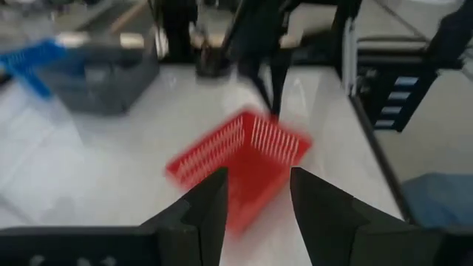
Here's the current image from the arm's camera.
Prompt: Tell me whether the jaws would still fall short of the red basket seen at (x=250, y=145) once pushed 580 mm along their axis. Answer yes or no.
Response: No.

